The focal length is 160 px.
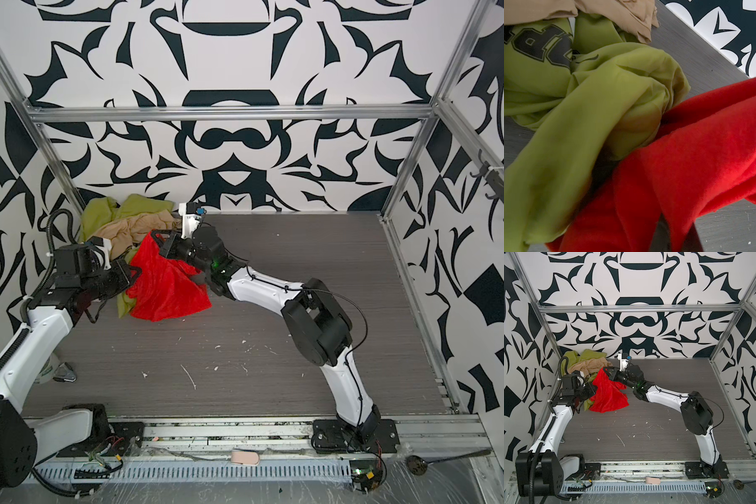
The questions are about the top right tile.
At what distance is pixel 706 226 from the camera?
0.324m

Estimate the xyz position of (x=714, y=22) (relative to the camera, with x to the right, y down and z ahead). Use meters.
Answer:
(0.242, -0.281, 0.424)

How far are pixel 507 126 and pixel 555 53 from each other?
0.110m

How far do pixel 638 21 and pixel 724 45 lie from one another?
37.5 centimetres

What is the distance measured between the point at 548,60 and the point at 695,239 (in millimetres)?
188

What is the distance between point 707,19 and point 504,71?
0.471m

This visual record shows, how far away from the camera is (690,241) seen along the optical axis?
0.064m

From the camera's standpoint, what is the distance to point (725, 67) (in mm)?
469

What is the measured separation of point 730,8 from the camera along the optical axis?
15.00 inches

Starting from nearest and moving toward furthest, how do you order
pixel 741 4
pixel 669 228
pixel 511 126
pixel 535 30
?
pixel 669 228, pixel 535 30, pixel 511 126, pixel 741 4

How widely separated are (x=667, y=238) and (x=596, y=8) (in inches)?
10.03

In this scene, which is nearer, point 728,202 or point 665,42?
point 728,202

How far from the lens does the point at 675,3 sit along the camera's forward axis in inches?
16.26

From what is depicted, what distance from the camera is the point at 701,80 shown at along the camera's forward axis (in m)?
0.409

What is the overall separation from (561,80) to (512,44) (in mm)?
48

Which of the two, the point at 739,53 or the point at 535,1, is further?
the point at 739,53

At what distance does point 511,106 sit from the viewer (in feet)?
0.692

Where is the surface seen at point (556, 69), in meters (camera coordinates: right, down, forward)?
(-0.068, -0.052, 0.183)

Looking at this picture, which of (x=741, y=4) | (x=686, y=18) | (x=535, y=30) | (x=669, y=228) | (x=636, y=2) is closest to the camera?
(x=669, y=228)

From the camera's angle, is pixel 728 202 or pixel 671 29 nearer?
pixel 728 202

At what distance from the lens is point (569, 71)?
0.613 ft

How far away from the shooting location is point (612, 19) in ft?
0.772

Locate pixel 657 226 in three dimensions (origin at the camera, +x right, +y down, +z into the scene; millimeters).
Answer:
(13, 44, 77)
